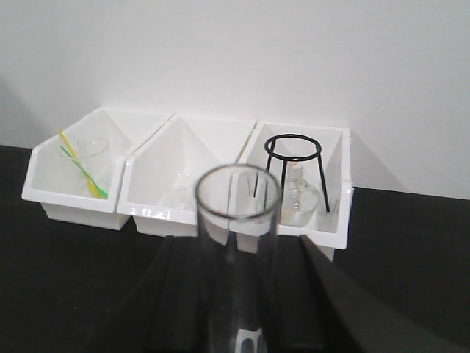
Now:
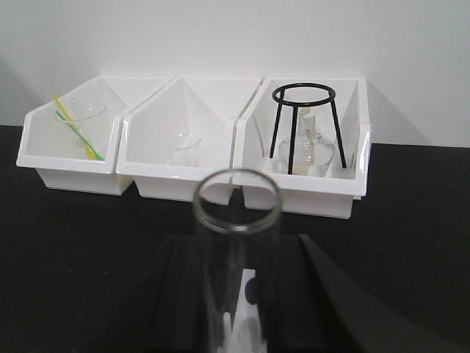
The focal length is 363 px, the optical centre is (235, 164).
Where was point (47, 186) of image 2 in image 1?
[48, 217]
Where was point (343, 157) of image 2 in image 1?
[327, 203]
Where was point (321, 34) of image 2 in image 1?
[311, 88]
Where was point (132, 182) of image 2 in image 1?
[130, 217]
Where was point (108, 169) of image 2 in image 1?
[110, 208]
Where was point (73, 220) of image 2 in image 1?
[74, 254]
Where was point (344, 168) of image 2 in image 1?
[328, 212]
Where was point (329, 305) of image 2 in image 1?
on the gripper
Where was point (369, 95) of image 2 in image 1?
[353, 144]
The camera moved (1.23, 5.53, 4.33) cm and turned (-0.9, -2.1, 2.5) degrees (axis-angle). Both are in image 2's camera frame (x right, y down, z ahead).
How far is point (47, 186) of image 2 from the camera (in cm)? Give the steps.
Match in image 1: (48, 217)
Lens distortion: small
Corrected for the turn = (48, 217) rotated by (0.9, 2.1, -2.5) degrees = (67, 218)
Shift in y = 218 - 186 = 32 px
Pixels from centre = 218 - 164 = 54 px
Depth = (focal length * move down - pixels from centre * move ahead) / shift = (363 * 5.53 - 54 * 4.33) / 32 = (2007.39 - 233.82) / 32 = 1773.57 / 32 = 55.4 cm
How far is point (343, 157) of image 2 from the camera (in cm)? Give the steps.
Match in image 1: (327, 203)
Lens distortion: small
Corrected for the turn = (327, 203) rotated by (0.9, 2.1, -2.5) degrees = (343, 193)
Shift in y = 193 - 157 = 36 px
Pixels from centre = 193 - 164 = 29 px
Depth = (focal length * move down - pixels from centre * move ahead) / shift = (363 * 5.53 - 29 * 4.33) / 36 = (2007.39 - 125.57) / 36 = 1881.82 / 36 = 52.3 cm
